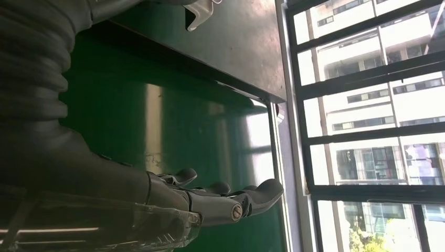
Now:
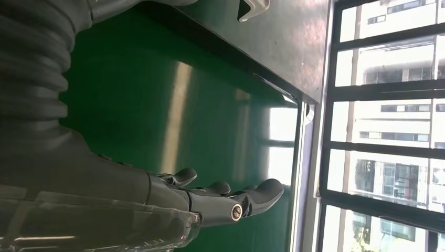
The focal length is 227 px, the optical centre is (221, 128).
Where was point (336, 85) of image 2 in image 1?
[302, 84]
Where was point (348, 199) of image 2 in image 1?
[337, 190]
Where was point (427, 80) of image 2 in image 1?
[380, 66]
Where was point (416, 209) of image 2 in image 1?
[399, 186]
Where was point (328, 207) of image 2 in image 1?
[319, 202]
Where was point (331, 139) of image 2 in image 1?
[309, 136]
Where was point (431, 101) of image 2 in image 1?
[388, 84]
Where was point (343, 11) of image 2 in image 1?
[295, 16]
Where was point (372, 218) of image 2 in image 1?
[363, 204]
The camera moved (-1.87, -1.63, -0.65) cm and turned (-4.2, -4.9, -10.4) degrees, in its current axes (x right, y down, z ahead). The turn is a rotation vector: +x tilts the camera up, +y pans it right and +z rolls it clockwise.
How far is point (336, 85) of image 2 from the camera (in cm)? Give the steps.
Same point in image 1: (302, 84)
Lens distortion: small
With the camera's turn undone = (302, 84) rotated by (4.2, 4.9, 10.4) degrees = (335, 83)
Disparity in y = 83 - 85 = -2 px, too small to triangulate
Estimated depth ≈ 282.4 cm
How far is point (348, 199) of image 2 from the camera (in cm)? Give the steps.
Same point in image 1: (337, 190)
Lens distortion: small
With the camera's turn undone = (337, 190) rotated by (4.2, 4.9, 10.4) degrees = (348, 197)
Disparity in y = 197 - 199 = -2 px, too small to triangulate
Estimated depth ≈ 232.8 cm
